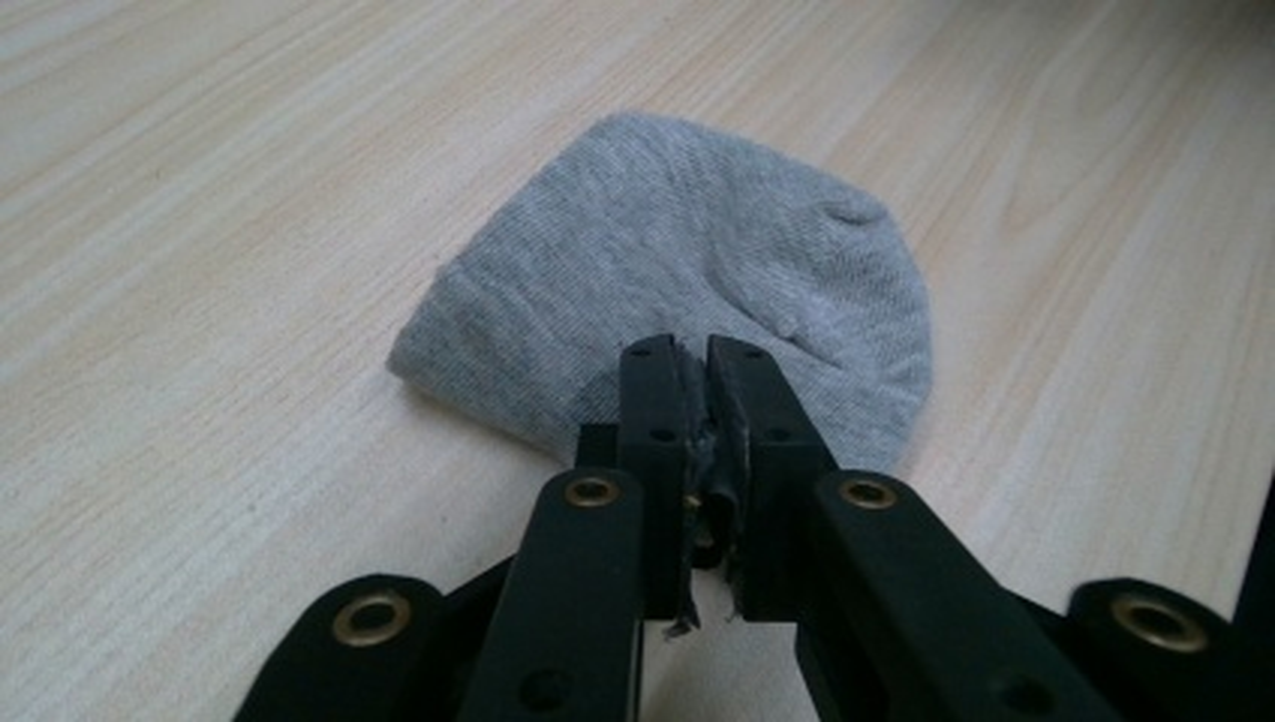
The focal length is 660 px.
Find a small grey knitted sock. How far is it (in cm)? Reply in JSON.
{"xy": [675, 233], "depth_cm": 10.0}
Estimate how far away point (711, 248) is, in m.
0.100
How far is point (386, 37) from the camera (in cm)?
15.6
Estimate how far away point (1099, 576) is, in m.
0.114
